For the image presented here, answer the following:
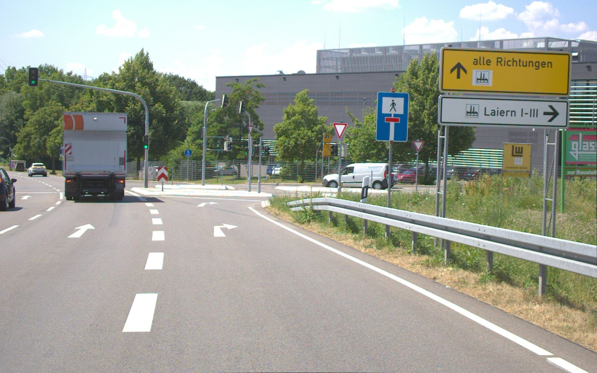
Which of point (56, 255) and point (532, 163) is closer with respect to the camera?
point (56, 255)

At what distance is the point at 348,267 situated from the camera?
16009 mm

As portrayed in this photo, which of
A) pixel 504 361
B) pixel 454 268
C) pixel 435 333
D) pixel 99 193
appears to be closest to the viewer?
pixel 504 361

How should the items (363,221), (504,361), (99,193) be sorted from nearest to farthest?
(504,361)
(363,221)
(99,193)

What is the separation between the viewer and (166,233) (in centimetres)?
2363

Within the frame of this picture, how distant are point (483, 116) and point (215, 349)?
10078 millimetres

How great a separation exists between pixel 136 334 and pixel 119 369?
5.39 ft

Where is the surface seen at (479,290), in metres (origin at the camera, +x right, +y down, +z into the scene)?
(2.20, 1.29, 12.83)

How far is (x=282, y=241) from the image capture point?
21.5 metres

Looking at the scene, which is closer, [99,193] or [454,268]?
[454,268]

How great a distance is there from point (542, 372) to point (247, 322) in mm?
3367

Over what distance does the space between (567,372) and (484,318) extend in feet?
9.14

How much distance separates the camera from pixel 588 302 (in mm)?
11548

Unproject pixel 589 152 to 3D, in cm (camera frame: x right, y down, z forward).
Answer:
(1032, -108, 3756)

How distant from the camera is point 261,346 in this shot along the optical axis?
9135 mm

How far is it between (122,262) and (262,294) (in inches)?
190

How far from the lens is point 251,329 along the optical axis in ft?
32.8

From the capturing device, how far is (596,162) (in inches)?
1478

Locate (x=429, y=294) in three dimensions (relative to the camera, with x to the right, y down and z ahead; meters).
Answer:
(1.60, 1.34, 12.88)

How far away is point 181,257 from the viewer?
1761 cm

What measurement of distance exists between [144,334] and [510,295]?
483 cm

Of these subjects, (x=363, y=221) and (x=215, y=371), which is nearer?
(x=215, y=371)

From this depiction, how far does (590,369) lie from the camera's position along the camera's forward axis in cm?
812
